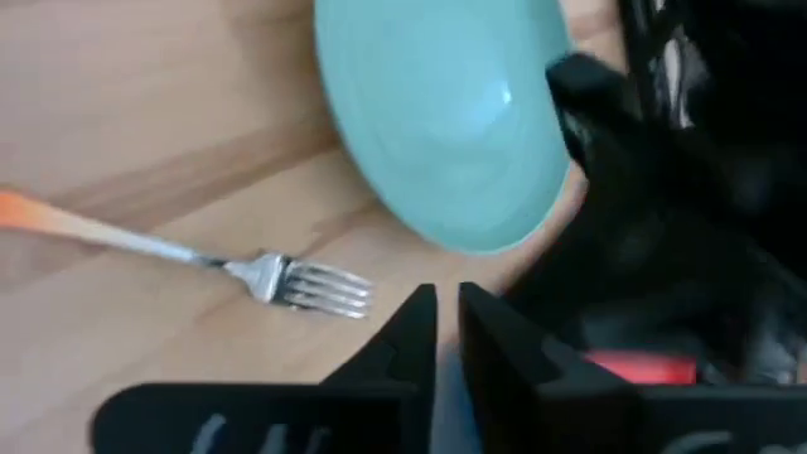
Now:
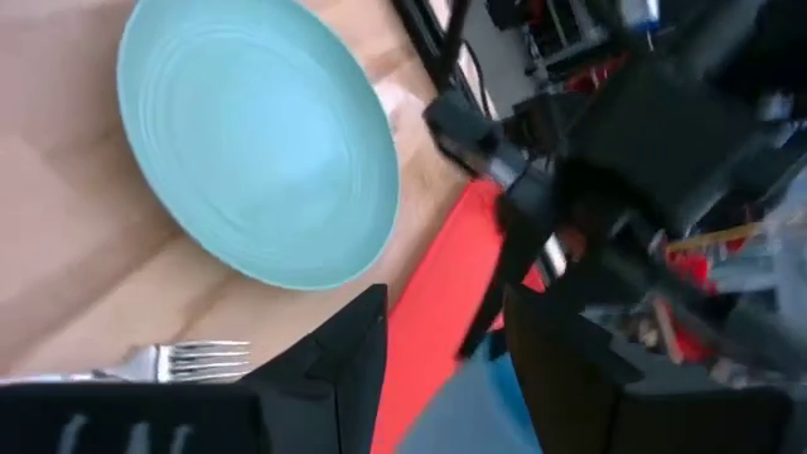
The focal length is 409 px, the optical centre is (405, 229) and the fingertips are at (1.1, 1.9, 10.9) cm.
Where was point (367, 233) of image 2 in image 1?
[518, 211]
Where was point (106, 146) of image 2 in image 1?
[290, 30]
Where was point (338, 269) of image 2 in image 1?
[480, 237]
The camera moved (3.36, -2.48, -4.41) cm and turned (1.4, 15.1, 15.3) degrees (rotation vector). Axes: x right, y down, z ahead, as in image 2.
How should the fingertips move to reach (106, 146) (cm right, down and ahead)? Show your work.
In image 1: (290, 30)
Lens distortion: small
Corrected for the turn = (290, 30) rotated by (-1.4, -15.1, -15.3) degrees = (108, 73)
Disparity in y = 73 - 146 = -73 px
Pixels from centre = 73 - 229 = -156 px
Depth = (focal length · move down - pixels from centre · move ahead) / disparity = (409 · (-2.48) - (-156) · (-4.41)) / (-73) = (-1014.32 - 687.96) / (-73) = -1702.28 / (-73) = 23.3 cm
Right of the camera ≈ -17.3 cm
Down from the camera ≈ -4.8 cm
Offset = (right, down, depth) - fingertips = (-17.3, -4.8, 23.3) - (1.1, 1.9, 10.9) = (-18.4, -6.7, 12.4) cm
Between the fingers? no
